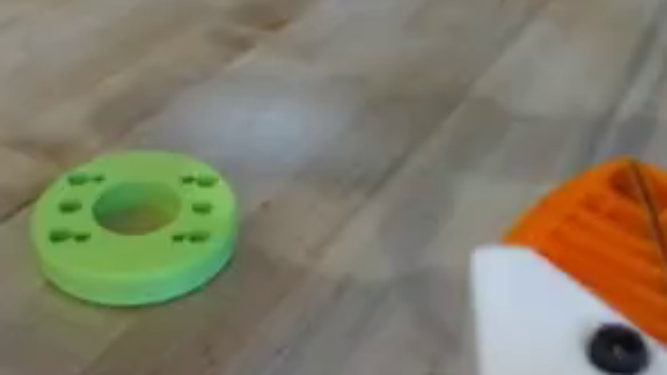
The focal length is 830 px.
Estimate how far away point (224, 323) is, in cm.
35.7
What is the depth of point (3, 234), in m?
0.38
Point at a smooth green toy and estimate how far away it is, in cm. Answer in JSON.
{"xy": [135, 213], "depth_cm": 39.6}
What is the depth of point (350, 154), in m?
0.46
